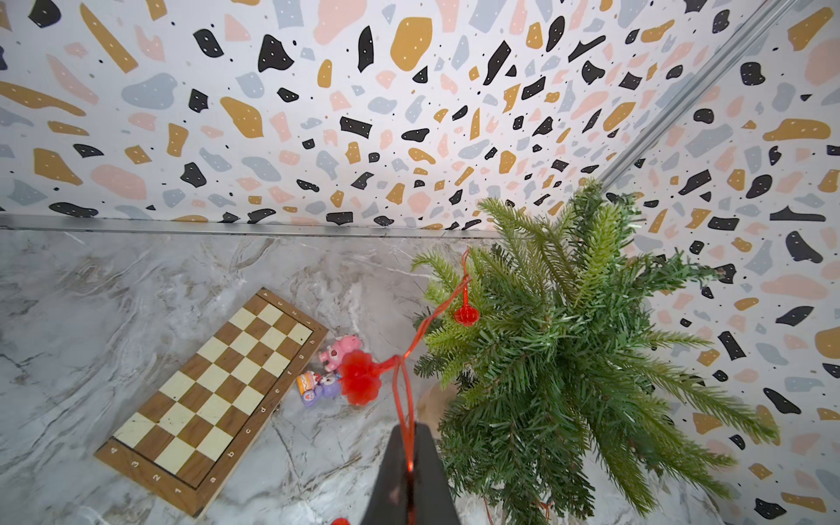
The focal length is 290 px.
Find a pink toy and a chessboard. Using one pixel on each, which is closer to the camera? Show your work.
Pink toy: pixel (348, 343), depth ~ 45.0 cm
Chessboard: pixel (182, 443), depth ~ 32.4 cm
Comparison: 32.4 < 45.0
Closer: chessboard
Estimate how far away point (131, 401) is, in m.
0.349
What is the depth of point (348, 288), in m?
0.543
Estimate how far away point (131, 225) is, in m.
0.465
